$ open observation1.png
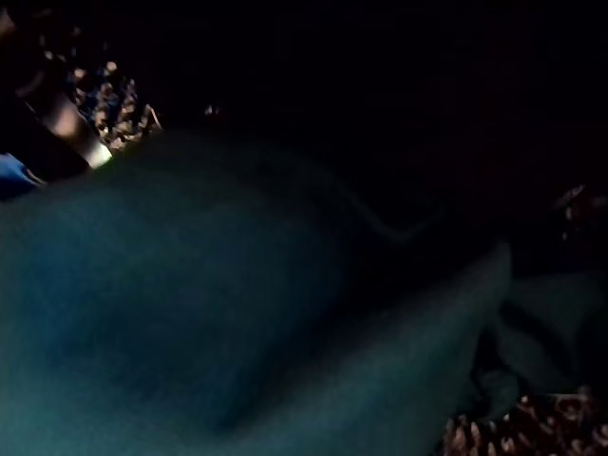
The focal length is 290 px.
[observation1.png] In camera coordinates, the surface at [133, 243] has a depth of two inches.
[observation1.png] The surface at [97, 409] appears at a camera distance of two inches.
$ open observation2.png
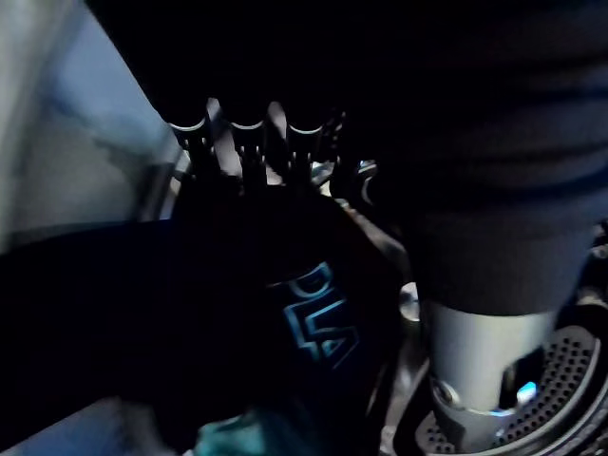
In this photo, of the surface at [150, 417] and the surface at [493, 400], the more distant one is the surface at [150, 417].
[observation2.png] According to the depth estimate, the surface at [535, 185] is two inches from the camera.
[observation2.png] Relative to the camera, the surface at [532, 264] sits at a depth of two inches.
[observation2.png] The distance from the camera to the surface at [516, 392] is three inches.
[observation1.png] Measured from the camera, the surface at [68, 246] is two inches away.
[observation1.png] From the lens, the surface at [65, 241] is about two inches away.
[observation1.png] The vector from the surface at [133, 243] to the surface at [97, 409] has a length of one inch.
